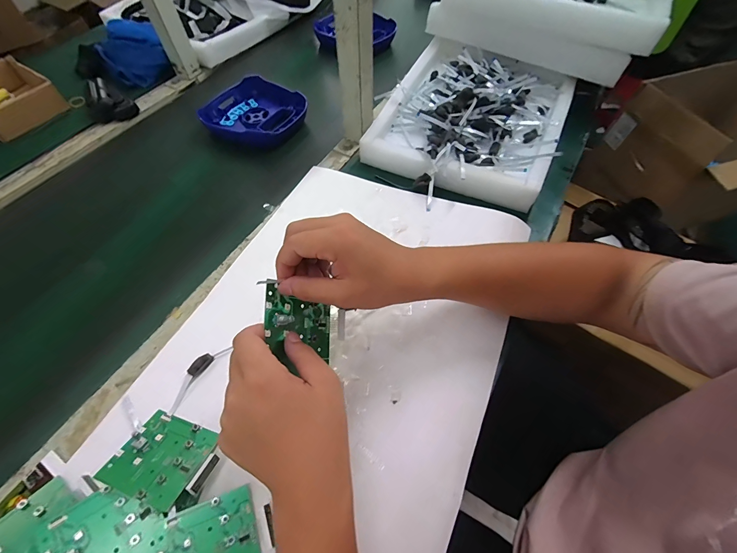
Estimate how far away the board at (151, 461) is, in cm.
32.4
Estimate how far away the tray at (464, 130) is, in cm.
56.6
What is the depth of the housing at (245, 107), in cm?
62.9
